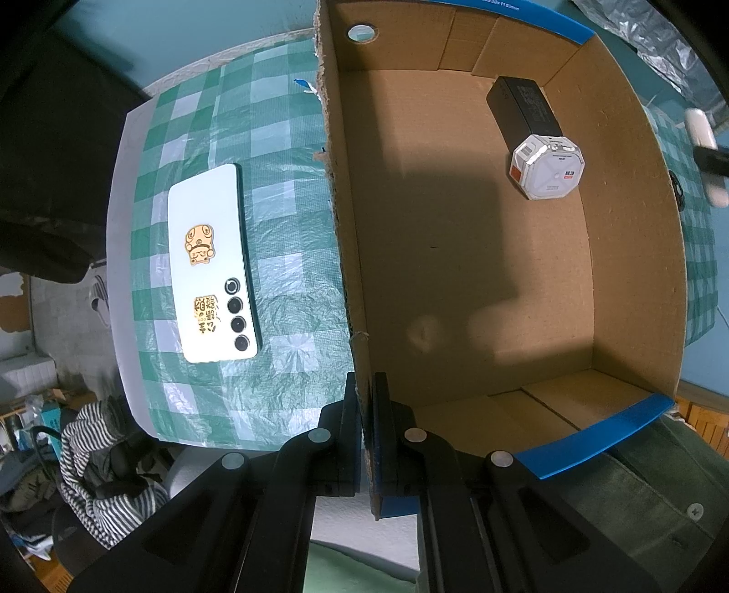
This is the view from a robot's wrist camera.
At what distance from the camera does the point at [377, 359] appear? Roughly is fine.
Roughly 20 centimetres.
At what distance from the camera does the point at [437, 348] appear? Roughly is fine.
Roughly 20 centimetres.
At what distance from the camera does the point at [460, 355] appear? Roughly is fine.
Roughly 20 centimetres.
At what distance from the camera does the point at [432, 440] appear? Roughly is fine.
Roughly 7 centimetres.
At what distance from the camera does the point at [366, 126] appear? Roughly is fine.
Roughly 19 centimetres.
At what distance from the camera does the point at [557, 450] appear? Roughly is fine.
Roughly 10 centimetres.
